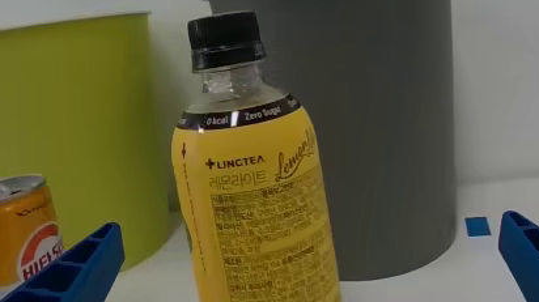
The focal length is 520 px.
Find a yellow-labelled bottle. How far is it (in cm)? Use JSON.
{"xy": [268, 279], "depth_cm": 20.3}
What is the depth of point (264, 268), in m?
0.202
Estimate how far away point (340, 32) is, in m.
0.339
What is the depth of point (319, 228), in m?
0.218
